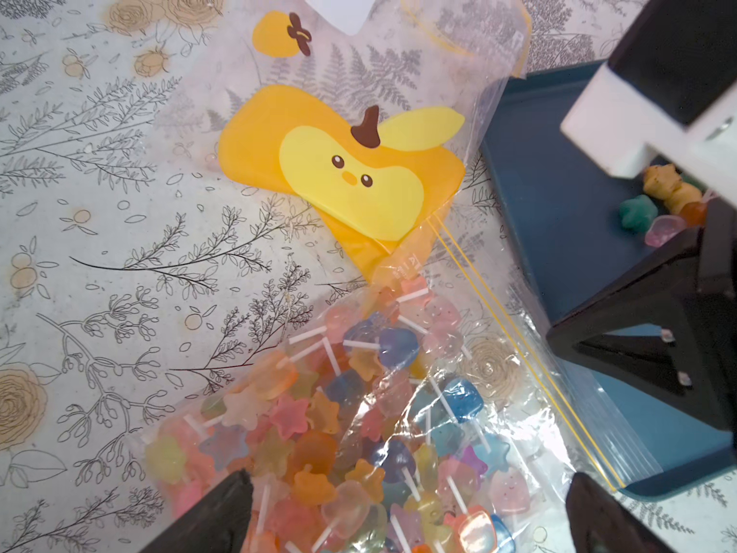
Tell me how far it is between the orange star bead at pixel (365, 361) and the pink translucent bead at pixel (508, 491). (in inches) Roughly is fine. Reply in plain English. Straight-line distance, the orange star bead at pixel (365, 361) to the pink translucent bead at pixel (508, 491): 4 inches.
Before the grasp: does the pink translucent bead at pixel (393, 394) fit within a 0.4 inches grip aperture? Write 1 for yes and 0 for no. 0
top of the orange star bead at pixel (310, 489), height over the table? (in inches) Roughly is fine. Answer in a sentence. The top of the orange star bead at pixel (310, 489) is 1 inch above the table.
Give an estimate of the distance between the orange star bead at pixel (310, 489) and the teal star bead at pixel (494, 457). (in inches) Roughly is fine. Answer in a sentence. Going straight from the orange star bead at pixel (310, 489) to the teal star bead at pixel (494, 457) covers 4 inches.
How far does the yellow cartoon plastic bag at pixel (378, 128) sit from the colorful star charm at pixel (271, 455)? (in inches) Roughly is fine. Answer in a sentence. The colorful star charm at pixel (271, 455) and the yellow cartoon plastic bag at pixel (378, 128) are 7 inches apart.
